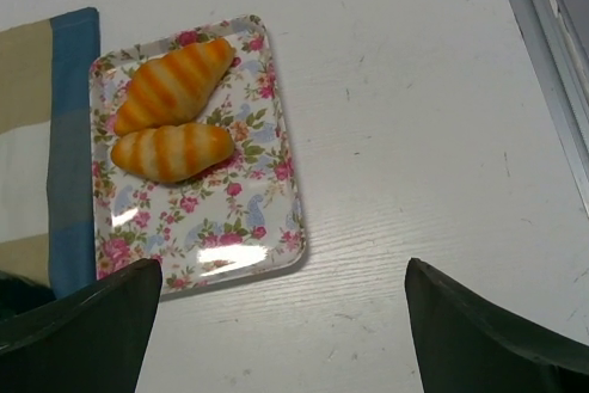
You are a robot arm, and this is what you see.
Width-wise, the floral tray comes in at twenty-two centimetres.
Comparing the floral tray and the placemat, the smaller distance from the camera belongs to the floral tray.
